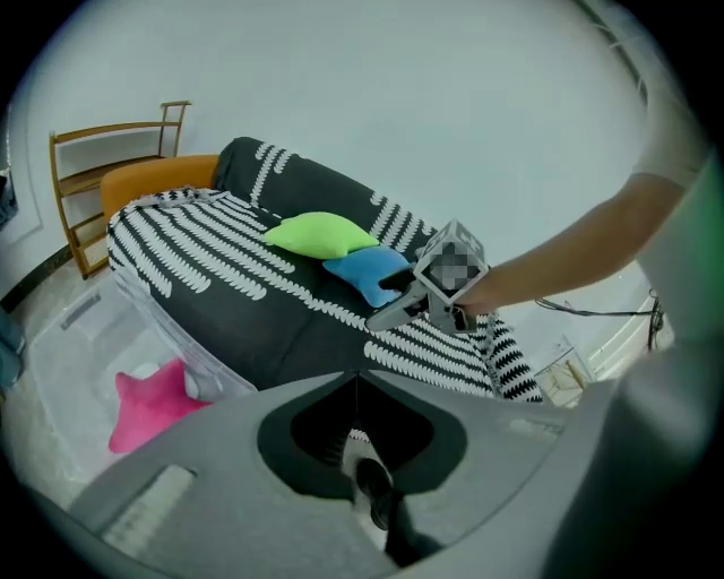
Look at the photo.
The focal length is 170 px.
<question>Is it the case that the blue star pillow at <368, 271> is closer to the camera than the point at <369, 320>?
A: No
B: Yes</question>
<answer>A</answer>
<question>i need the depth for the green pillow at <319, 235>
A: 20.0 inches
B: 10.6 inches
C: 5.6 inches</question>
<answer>A</answer>
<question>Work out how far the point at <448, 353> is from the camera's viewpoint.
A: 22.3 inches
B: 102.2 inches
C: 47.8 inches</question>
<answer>A</answer>
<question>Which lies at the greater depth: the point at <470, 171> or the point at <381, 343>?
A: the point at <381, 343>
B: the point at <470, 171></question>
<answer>B</answer>
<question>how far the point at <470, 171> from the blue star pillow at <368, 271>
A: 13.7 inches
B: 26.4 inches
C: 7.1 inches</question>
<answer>B</answer>
